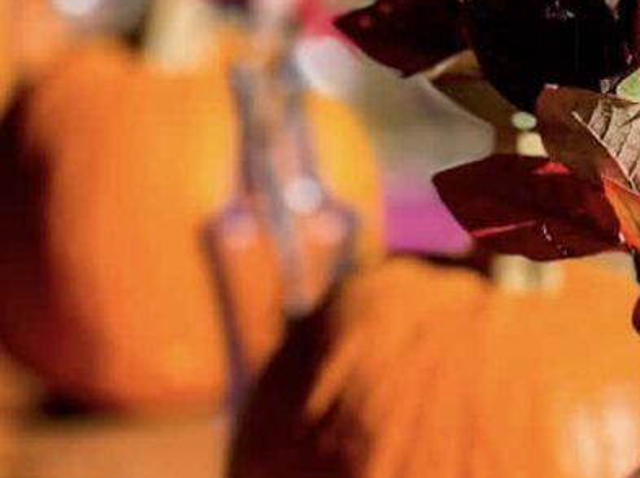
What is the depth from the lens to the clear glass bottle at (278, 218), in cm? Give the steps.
Edge pixels: (289, 57), (232, 423)
Physical span parallel to the image plane: about 19.8 cm
Apparent span = sqrt((289 - 232)^2 + (423 - 57)^2) = 370 px
Focal length: about 2310 px
Distance from the camera = focal length * physical span / apparent span = 2310 * 19.8 / 370 = 123.6 cm
